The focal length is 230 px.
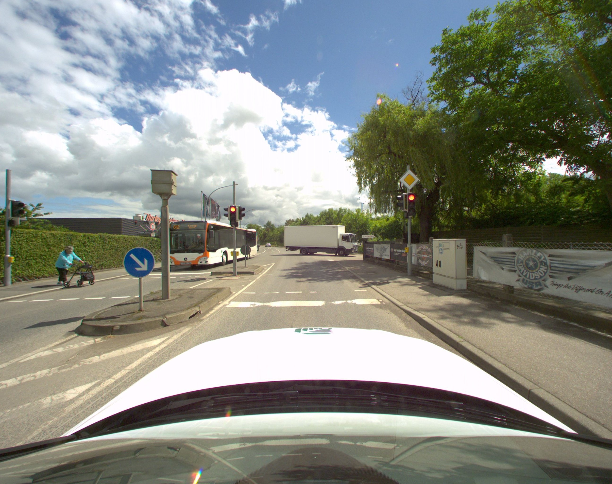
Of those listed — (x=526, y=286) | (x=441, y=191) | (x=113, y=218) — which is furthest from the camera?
(x=113, y=218)

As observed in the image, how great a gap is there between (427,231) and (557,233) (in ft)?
26.0

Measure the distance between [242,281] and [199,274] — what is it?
384 cm

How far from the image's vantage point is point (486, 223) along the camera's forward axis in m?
18.2

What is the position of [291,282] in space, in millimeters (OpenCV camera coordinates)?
(-690, 1540, 8501)

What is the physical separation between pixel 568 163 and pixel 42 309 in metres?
20.2

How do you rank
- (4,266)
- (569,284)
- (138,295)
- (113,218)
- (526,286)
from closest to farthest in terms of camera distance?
(569,284), (526,286), (138,295), (4,266), (113,218)

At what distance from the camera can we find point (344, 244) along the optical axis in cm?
2566

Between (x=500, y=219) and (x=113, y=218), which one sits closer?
(x=500, y=219)

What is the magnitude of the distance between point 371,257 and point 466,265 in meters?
9.36

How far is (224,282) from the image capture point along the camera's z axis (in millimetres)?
8804

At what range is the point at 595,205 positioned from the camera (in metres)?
10.8

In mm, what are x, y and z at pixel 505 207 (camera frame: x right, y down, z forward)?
(14286, -2378, 16730)

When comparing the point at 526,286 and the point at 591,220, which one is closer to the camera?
the point at 526,286

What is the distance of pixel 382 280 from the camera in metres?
8.15

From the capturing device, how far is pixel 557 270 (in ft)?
13.0

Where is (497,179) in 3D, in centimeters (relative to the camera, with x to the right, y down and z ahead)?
(1381, -441, 1688)

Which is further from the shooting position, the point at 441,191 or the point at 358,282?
the point at 441,191

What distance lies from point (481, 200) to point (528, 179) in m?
4.95

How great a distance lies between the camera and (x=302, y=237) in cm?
2813

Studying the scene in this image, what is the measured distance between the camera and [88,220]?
24.7m

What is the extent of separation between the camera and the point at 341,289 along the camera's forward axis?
7.12m

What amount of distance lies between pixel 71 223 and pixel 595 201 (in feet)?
136
